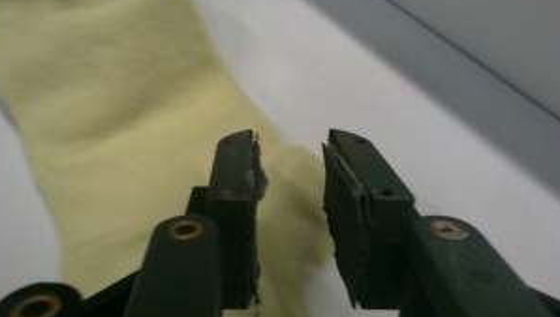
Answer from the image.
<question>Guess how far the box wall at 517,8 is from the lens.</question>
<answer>5.7 in.</answer>
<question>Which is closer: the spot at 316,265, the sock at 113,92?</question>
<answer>The spot at 316,265.</answer>
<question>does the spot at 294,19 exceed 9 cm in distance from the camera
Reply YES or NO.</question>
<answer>YES.</answer>
